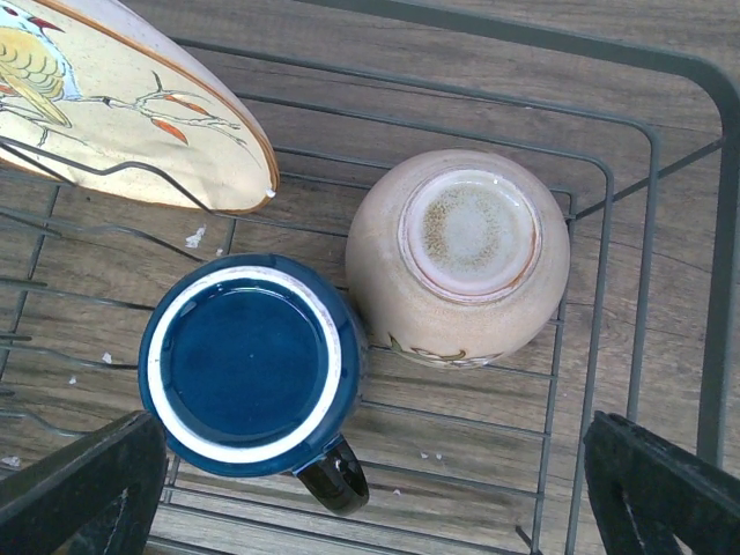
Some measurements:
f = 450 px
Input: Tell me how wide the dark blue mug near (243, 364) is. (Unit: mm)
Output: roughly 78 mm
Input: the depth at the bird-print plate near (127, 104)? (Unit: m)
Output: Close to 0.188 m.
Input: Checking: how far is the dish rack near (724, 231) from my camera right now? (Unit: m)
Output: About 0.161 m from the camera.
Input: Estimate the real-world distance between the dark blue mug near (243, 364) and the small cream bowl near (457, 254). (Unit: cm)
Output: Looks like 9.4 cm.
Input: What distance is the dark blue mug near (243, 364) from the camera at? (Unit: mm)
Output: 162 mm.
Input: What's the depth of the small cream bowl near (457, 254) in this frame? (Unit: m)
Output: It's 0.186 m away.
